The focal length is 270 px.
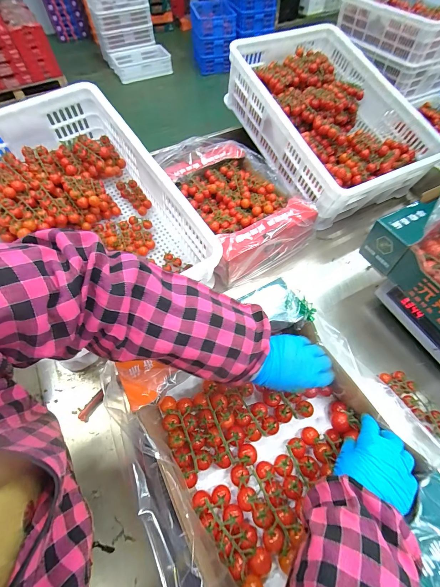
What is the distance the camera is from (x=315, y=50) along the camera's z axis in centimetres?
87.0

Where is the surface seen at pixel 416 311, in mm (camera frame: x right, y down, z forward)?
(419, 38, 573)

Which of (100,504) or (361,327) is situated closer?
(100,504)

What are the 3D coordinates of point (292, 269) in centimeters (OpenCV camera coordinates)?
(19.4, -6.5, 71.6)

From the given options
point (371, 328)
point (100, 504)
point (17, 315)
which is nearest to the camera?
point (17, 315)

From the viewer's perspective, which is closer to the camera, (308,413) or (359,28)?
(308,413)

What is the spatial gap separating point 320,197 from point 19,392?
70.5 cm

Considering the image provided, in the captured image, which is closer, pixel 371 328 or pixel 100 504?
pixel 100 504

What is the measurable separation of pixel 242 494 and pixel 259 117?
90.3cm

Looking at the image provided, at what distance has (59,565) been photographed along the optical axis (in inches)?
8.59

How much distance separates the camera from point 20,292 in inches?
8.27

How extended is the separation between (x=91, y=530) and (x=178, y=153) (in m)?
0.81

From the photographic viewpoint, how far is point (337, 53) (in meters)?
0.88

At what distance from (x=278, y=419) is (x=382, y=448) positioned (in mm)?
137

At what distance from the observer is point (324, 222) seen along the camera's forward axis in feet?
2.50

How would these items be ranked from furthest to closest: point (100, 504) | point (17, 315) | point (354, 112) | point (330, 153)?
point (354, 112), point (330, 153), point (100, 504), point (17, 315)

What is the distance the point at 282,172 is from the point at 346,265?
0.34 metres

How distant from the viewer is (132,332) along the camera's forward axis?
0.29m

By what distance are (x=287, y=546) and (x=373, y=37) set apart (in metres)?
1.92

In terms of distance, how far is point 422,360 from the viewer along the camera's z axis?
0.58 m

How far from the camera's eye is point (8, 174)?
606mm

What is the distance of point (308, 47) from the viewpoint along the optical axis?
85.5 centimetres

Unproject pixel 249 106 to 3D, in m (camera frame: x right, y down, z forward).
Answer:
(0.088, -0.560, 0.804)
